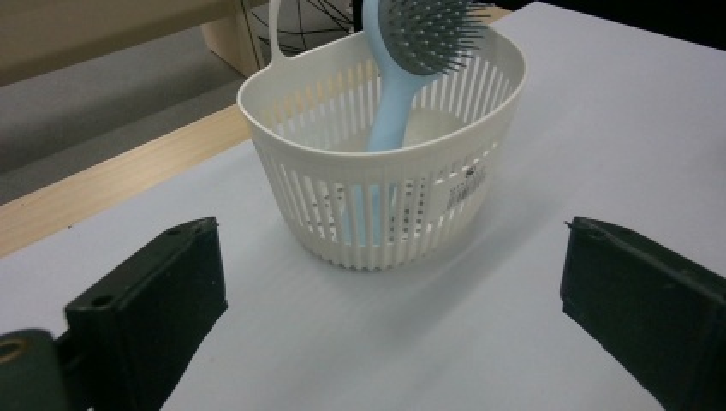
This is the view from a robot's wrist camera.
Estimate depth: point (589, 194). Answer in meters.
Estimated at 0.274 m.

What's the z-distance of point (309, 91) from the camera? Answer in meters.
0.242 m.

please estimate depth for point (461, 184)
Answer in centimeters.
Somewhere near 19.5 cm.

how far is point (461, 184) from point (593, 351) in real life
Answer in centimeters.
About 11.5 cm apart.

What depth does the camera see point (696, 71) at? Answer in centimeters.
Approximately 38.6 cm.

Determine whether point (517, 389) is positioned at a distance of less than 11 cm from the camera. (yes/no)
No

